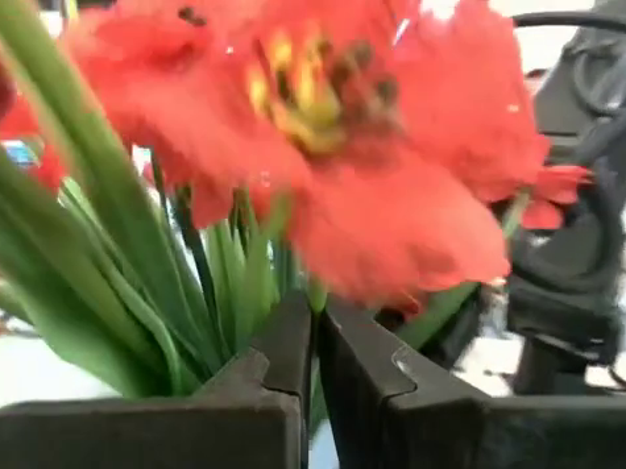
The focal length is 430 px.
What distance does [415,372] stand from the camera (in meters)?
0.066

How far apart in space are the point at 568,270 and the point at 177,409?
0.408 m

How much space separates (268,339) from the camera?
0.077 m

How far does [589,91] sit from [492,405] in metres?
0.328

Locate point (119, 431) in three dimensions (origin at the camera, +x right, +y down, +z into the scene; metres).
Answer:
(-0.016, 0.016, 0.034)

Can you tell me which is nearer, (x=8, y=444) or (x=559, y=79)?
(x=8, y=444)

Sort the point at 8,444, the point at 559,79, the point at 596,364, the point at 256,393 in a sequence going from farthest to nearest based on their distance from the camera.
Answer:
the point at 596,364
the point at 559,79
the point at 256,393
the point at 8,444

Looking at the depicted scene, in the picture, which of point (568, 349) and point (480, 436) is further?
point (568, 349)

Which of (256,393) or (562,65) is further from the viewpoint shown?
(562,65)

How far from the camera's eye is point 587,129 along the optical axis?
0.286 metres

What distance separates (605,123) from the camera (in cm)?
29.6

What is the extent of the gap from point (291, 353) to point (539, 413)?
4.2cm

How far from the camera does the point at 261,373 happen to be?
0.064 metres

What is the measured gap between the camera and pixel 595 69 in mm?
306

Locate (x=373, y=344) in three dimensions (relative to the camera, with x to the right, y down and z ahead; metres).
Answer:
(0.010, 0.019, 0.076)

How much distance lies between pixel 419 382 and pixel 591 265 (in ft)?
1.206

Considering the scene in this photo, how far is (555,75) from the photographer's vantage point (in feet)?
1.011

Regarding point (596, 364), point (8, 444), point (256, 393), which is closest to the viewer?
point (8, 444)

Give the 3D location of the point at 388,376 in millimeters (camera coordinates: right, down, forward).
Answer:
(11, 21, 65)

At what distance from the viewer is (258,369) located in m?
0.065

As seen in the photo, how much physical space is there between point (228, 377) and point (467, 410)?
36mm

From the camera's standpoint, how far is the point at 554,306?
15.10 inches
